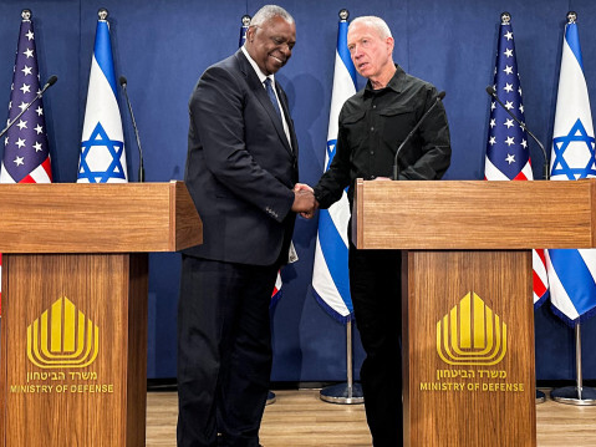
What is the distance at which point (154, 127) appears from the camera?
12.5ft

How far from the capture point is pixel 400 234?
176 cm

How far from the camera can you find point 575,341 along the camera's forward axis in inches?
148

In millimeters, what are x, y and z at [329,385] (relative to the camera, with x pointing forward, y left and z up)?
(3807, -187, -978)

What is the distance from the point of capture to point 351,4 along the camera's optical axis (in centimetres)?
388

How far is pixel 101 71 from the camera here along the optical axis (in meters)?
3.59

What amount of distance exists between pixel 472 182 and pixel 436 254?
0.76ft

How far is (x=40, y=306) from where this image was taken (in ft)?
5.56

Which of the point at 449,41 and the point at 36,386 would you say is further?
the point at 449,41

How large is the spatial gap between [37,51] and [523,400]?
3330 mm

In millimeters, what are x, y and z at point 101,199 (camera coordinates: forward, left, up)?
(1625, 517, 62)

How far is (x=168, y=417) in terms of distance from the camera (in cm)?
311

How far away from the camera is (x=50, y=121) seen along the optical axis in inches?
148

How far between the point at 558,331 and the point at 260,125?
258 cm

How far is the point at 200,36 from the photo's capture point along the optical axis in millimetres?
3828

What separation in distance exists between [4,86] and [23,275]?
2483 millimetres

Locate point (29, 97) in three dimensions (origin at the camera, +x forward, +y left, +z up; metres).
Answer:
(3.49, 1.53, 0.71)

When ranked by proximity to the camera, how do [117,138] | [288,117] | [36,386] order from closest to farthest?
[36,386]
[288,117]
[117,138]

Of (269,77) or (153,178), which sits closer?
(269,77)

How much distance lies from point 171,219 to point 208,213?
517 mm

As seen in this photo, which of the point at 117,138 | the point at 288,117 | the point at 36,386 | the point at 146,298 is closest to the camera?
the point at 36,386

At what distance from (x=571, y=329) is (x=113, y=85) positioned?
310 cm

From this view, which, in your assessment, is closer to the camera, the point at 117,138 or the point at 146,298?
the point at 146,298
